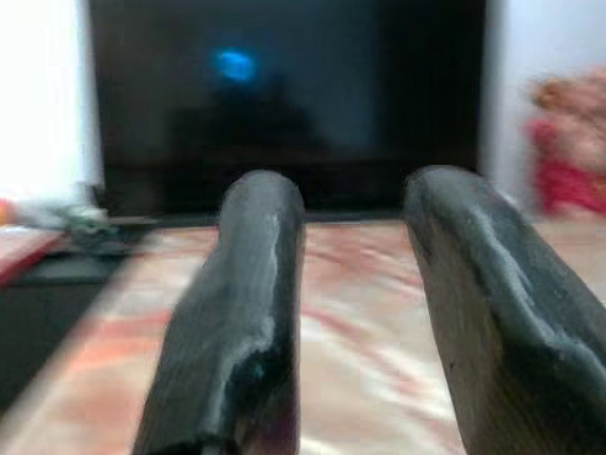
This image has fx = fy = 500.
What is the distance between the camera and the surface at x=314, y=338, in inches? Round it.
Approximately 18 in.
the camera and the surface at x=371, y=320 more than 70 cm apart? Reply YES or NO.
NO
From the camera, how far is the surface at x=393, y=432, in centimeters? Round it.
It's 34 cm away.
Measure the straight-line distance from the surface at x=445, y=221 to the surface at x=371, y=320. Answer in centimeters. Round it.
43 cm or so.
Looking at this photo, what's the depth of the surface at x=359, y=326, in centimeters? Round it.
Around 49 cm.
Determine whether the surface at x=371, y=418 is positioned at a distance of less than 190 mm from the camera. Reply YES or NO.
NO
